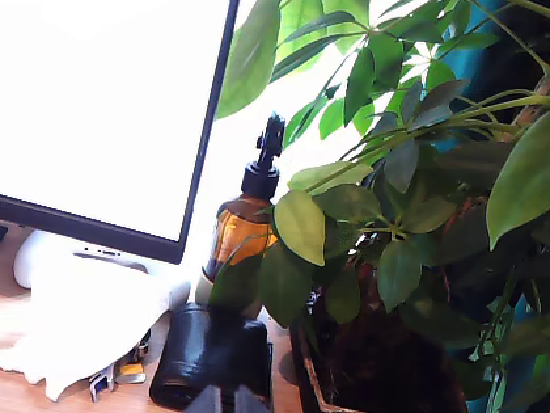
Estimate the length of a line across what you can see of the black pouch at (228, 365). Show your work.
Physical span ≈ 9.1 cm
Edge pixels: (162, 350), (270, 376)
Apparent span = √((270 - 162)² + (376 - 350)²) = 111 px
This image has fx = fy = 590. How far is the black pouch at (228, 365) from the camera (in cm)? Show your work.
Depth = focal length · physical span / apparent span = 590 · 9.1 / 111 = 48.4 cm
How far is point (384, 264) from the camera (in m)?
0.365
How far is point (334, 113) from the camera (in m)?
0.501
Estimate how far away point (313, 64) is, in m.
0.443
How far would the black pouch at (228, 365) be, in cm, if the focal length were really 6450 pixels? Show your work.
Depth = focal length · physical span / apparent span = 6450 · 9.1 / 111 = 528.8 cm
